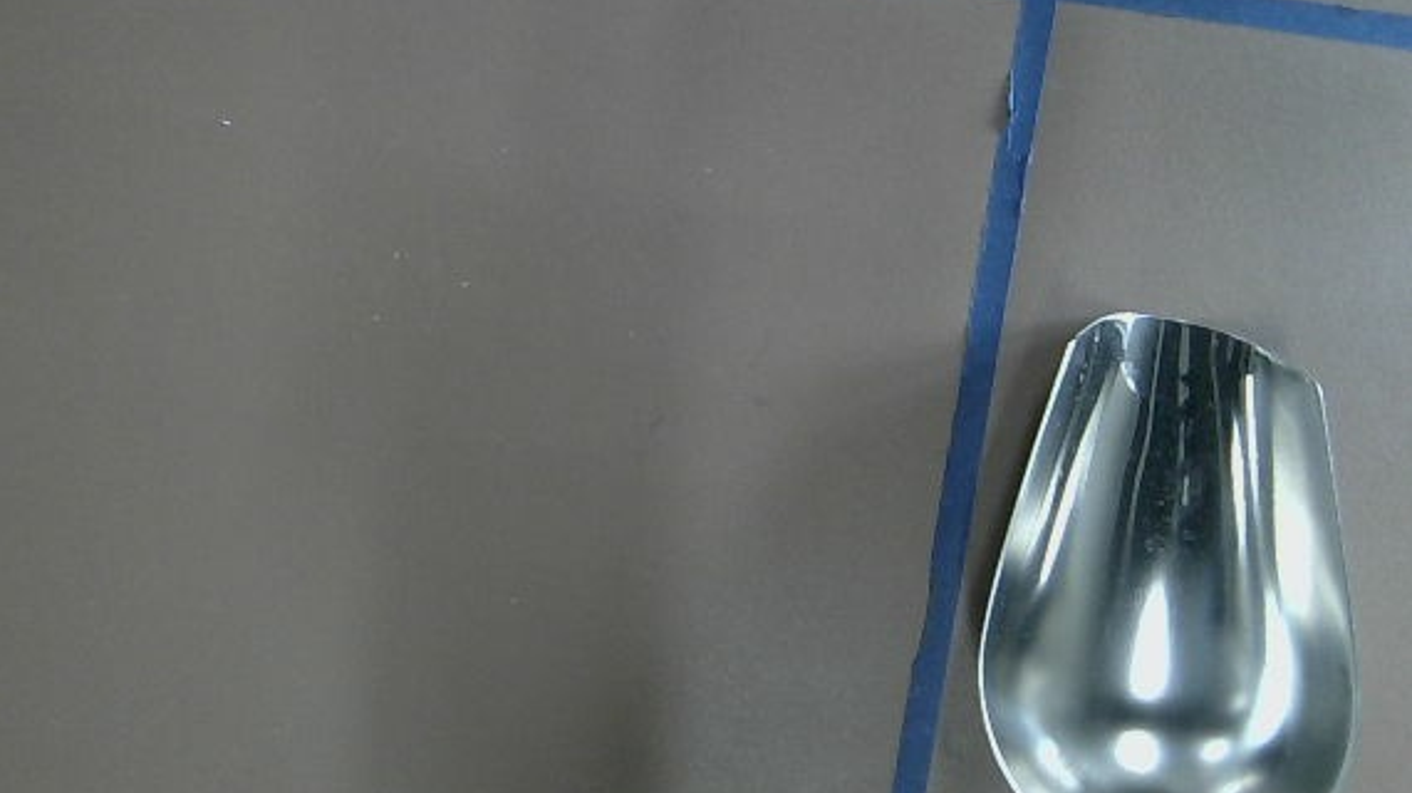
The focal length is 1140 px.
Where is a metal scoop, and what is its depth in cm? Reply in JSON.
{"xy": [1170, 623], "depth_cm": 32.0}
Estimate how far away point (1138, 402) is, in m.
0.328
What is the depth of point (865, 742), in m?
0.343
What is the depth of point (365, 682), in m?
0.354
